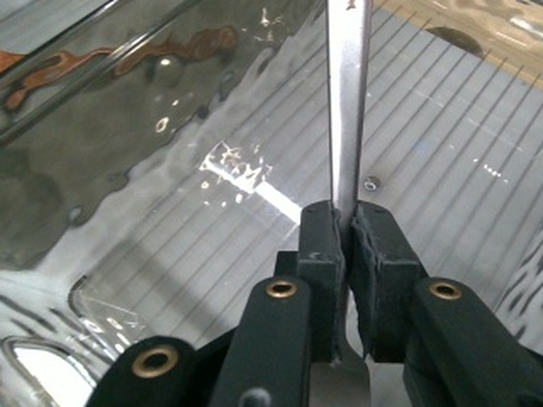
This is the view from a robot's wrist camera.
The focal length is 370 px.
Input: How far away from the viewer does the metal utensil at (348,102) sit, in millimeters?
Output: 81 mm
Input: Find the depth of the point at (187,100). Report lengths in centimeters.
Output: 16.6 cm
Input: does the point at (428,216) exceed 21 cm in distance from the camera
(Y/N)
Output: N
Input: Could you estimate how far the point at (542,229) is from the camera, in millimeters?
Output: 157 mm
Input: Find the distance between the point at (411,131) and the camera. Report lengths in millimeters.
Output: 184 mm
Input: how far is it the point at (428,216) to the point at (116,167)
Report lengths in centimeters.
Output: 13.7 cm
